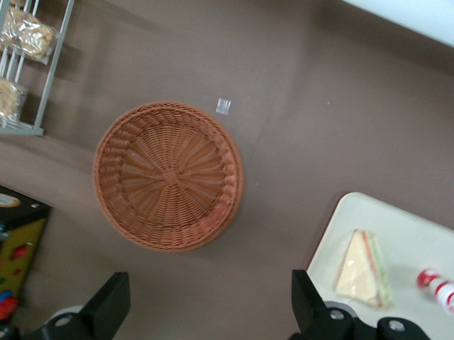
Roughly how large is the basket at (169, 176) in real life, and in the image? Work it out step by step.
True size: about 29.3 cm
Edge pixels: (93, 176), (243, 176)
Apparent size = 243 - 93 = 150 px
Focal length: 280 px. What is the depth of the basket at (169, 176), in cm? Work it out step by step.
Distance = focal length * true size / apparent size = 280 * 29.3 / 150 = 54.7 cm
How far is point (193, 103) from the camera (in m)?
0.574
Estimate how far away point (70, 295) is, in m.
0.624
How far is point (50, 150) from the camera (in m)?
0.594
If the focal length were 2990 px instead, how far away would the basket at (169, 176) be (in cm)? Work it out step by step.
Distance = focal length * true size / apparent size = 2990 * 29.3 / 150 = 584.0 cm
